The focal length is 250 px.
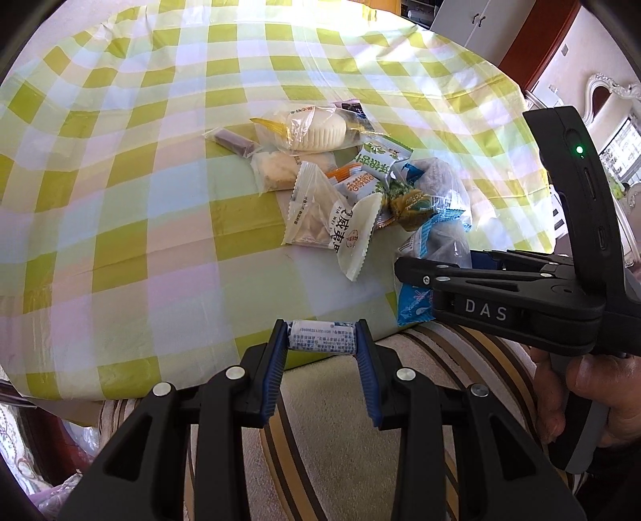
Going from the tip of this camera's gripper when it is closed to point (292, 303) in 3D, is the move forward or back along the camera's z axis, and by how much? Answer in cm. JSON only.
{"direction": "forward", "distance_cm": 3.5}

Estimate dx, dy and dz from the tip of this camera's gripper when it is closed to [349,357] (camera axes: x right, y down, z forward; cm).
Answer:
(1.9, 2.6, 2.5)

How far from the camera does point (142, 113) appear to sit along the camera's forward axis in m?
0.22

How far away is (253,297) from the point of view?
161 mm

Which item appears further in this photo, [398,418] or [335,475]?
[335,475]

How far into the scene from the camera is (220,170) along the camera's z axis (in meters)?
0.20

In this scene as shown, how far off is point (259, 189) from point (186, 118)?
0.16 metres

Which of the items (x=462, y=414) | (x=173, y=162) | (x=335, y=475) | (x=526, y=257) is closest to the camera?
(x=462, y=414)

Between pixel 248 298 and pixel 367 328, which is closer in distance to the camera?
pixel 367 328

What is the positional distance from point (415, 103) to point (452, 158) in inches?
5.86

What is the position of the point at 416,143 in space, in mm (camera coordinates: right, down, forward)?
(133, -172, 295)

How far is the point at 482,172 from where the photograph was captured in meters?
0.32

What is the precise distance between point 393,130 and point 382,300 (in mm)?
250

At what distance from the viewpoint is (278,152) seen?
199 mm

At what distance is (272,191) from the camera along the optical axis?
0.20 m

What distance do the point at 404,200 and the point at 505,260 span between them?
94mm

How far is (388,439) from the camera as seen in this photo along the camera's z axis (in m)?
0.10

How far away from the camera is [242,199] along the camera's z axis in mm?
191

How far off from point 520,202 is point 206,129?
1.603 ft

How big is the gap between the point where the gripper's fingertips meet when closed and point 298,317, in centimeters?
3.5

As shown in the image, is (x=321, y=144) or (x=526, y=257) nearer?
(x=526, y=257)

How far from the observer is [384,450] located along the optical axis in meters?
0.09

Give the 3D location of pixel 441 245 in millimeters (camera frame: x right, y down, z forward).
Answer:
(84, -15, 158)

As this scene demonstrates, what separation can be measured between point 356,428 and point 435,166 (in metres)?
0.22

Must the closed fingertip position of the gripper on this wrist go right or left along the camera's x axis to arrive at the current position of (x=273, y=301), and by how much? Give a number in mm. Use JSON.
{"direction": "left", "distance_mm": 32}

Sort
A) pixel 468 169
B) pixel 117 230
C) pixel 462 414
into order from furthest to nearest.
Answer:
pixel 468 169, pixel 117 230, pixel 462 414

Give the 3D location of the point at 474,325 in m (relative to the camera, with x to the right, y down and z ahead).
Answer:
(0.064, 0.025, 0.087)
